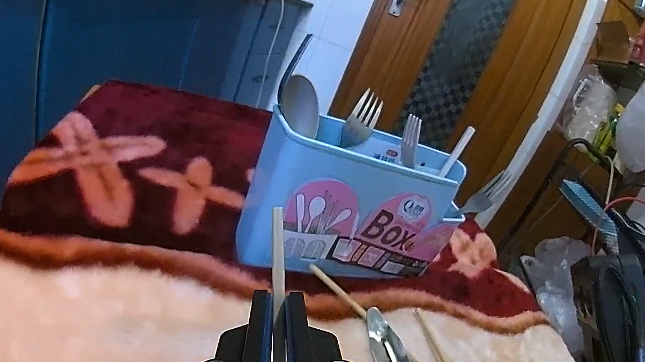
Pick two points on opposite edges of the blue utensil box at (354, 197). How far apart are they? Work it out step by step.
True size: about 11.1 cm
Edges: (341, 275), (364, 143)
Apparent size = sqrt((364 - 341)^2 + (275 - 143)^2) = 134 px
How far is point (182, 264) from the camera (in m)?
0.23
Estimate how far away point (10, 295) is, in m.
0.16
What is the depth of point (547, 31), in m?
1.00
